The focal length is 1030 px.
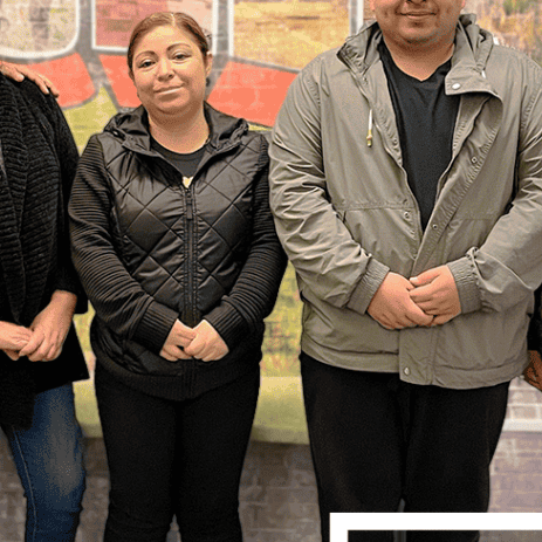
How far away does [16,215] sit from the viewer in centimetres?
243

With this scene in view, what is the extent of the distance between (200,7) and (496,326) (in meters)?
1.49

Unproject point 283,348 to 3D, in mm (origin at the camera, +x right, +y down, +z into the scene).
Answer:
(39, 255, 3445)

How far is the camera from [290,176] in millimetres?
2340

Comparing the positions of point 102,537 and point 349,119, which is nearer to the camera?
point 349,119

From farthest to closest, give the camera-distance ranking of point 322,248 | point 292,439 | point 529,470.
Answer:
point 529,470 > point 292,439 > point 322,248

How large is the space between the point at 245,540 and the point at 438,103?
177 cm

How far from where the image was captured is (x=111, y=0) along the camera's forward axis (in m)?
3.22

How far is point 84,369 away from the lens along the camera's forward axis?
2.68m

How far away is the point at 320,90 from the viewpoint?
236cm

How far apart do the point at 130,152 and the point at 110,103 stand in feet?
2.99

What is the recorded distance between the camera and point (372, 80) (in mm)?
2326

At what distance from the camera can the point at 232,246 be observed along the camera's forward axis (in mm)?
2423

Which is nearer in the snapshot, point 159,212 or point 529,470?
point 159,212

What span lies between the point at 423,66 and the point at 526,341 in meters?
0.68

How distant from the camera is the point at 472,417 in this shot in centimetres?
238

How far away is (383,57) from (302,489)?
163 cm

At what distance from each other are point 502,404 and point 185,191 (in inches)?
34.9

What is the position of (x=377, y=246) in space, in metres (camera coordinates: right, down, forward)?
(0.23, -0.05, 2.31)

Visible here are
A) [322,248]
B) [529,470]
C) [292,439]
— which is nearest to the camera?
[322,248]

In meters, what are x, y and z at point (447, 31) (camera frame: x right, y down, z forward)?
(0.39, -0.53, 2.34)

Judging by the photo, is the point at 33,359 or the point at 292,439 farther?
the point at 292,439

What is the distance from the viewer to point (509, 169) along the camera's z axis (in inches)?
92.1
